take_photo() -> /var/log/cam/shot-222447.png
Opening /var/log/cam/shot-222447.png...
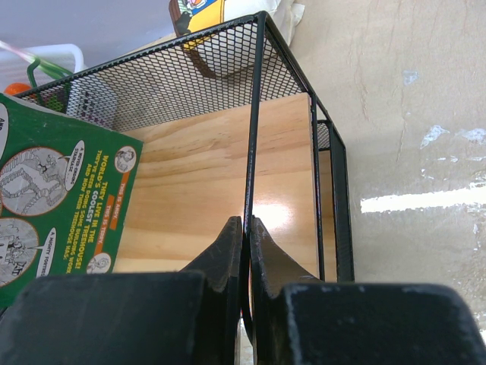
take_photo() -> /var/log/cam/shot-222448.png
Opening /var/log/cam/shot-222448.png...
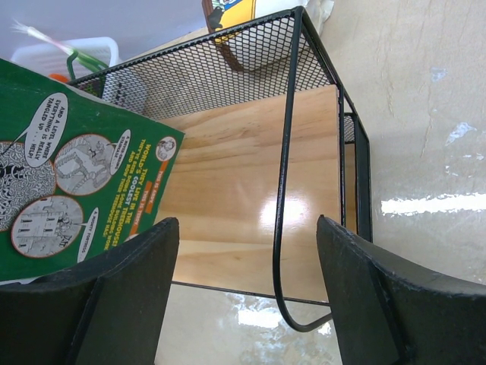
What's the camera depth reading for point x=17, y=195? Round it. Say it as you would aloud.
Seventeen centimetres
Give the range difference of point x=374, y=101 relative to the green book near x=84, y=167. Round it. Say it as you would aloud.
Sixteen centimetres
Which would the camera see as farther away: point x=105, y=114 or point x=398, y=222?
Point x=398, y=222
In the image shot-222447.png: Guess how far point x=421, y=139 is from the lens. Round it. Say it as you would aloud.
Thirty-two centimetres
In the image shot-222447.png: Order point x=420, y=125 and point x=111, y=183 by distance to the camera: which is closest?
Point x=111, y=183
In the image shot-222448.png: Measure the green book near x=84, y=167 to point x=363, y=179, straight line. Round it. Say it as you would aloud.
Twenty-six centimetres
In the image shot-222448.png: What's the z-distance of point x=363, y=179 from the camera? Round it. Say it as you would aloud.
Thirty-one centimetres
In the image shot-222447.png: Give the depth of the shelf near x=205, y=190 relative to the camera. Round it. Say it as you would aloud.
Twenty-three centimetres
